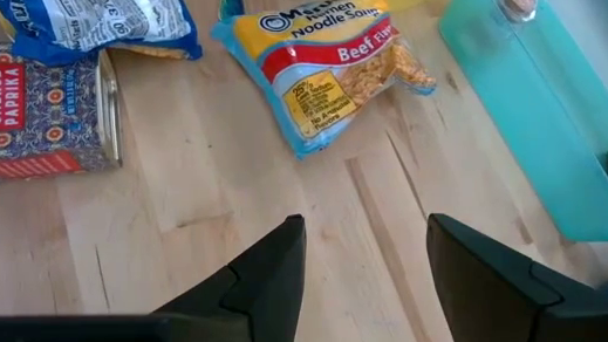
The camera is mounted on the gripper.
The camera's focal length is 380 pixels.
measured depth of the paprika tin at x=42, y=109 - 192mm
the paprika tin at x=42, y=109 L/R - left
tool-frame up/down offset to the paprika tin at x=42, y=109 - 17mm up
